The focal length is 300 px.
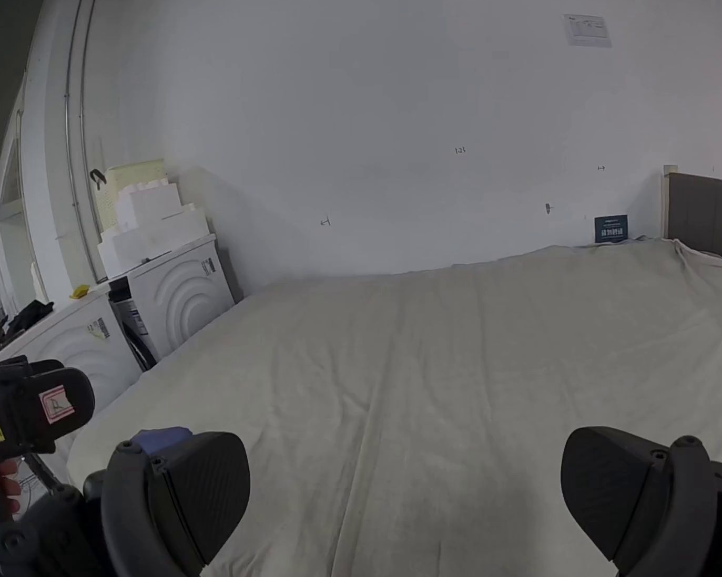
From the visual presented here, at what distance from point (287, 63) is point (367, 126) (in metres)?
0.531

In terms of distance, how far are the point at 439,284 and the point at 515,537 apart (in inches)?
33.25

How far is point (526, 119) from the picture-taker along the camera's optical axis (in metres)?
0.951

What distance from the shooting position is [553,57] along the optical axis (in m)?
0.799

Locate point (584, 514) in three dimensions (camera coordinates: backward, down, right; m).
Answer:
(-0.054, 0.068, 0.062)

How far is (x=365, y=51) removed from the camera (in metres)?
1.025

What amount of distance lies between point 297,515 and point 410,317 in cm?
59.4

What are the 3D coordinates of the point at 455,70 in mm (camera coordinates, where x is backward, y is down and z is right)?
(-960, -890, 346)

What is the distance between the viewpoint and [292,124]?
1.240 metres

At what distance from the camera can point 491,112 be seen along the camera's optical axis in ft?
3.238

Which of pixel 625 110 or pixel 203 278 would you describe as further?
pixel 203 278

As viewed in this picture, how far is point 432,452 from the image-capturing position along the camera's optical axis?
406 millimetres

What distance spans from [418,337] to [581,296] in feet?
1.555

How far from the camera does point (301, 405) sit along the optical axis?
0.591 meters

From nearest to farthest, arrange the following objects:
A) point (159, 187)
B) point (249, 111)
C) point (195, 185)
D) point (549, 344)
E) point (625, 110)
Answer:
point (549, 344), point (625, 110), point (159, 187), point (249, 111), point (195, 185)

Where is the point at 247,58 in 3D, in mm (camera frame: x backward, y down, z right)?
(-1161, -1141, -623)

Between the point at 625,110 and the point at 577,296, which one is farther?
the point at 625,110

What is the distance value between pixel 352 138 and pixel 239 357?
3.179 feet

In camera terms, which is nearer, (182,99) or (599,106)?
(599,106)

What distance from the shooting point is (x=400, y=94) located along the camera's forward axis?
3.493 ft

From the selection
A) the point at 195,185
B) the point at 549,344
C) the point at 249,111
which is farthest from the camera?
the point at 195,185

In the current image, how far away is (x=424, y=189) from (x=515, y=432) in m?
1.027

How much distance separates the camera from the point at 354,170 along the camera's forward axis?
124.3 cm
